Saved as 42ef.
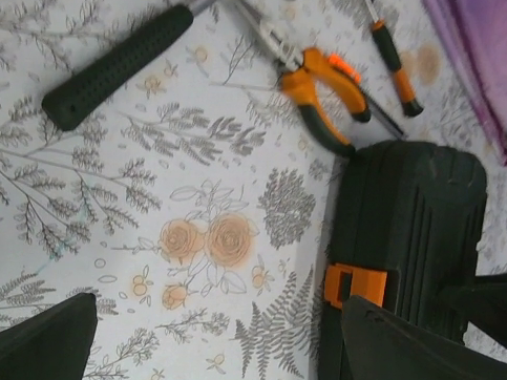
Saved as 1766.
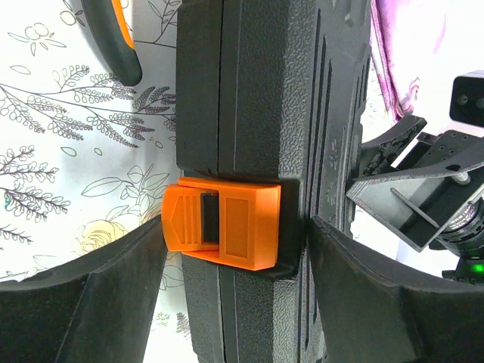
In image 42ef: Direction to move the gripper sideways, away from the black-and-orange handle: left.
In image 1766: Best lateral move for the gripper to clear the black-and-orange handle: right.
